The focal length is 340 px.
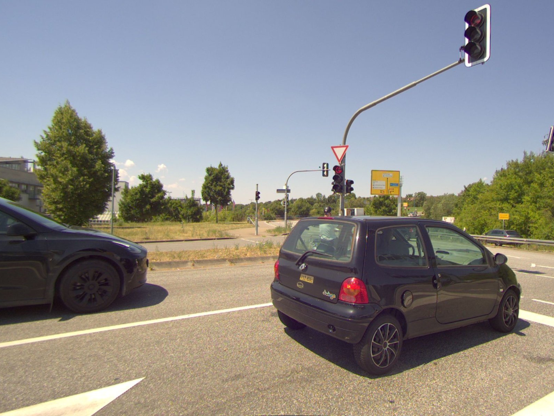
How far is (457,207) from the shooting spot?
6548 cm

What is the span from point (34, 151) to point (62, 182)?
10.8 feet

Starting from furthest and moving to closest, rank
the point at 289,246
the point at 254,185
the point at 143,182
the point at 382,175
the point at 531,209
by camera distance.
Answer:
the point at 382,175, the point at 143,182, the point at 531,209, the point at 254,185, the point at 289,246

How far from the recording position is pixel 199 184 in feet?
153

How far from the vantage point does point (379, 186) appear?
4948 centimetres

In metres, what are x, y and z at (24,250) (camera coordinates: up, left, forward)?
(-0.51, 3.18, 4.44)

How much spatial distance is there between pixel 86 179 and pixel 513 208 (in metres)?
40.6

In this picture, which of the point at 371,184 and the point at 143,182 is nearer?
the point at 143,182

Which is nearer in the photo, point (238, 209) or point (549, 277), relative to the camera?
point (549, 277)

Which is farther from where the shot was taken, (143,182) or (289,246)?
(143,182)

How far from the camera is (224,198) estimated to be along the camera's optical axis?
150ft

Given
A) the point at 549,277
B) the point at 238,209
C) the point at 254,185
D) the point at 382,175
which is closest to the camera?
the point at 549,277

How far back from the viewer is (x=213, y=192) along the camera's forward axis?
44822 mm

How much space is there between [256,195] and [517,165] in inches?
1379

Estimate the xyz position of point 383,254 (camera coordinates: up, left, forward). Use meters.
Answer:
(-0.55, -1.31, 4.09)

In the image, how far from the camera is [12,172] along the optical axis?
74.0 meters

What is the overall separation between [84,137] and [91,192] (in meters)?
3.74

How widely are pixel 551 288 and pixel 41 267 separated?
9061mm

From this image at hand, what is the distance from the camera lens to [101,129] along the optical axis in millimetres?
24842

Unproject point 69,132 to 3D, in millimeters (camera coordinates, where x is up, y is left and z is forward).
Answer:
(4857, 13934, 23667)

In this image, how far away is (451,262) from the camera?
385 cm

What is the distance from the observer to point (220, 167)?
4655cm

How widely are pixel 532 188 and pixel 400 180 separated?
16759mm
